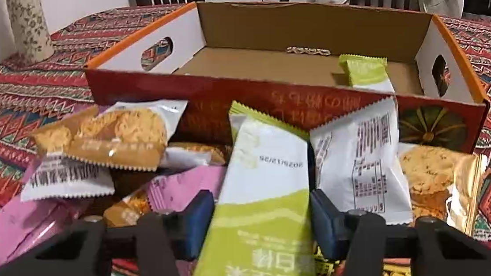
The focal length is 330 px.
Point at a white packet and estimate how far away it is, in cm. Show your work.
Location: (361, 160)
Opposite edges: (315, 172), (398, 160)
Size in pixels = √((398 - 315)² + (172 - 160)²) = 84 px
Physical size ≈ 4.4 cm
Distance = focal length · physical size / size in pixels = 330 · 4.4 / 84 = 17.3 cm
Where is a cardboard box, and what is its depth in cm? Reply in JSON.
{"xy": [286, 107], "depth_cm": 22.1}
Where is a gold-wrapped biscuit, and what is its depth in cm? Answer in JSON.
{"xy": [437, 178], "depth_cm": 15.0}
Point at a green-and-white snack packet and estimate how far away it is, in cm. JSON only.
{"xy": [265, 191], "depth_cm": 13.5}
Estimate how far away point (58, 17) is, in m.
0.69
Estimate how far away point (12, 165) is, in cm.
26.8
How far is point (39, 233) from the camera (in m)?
0.17
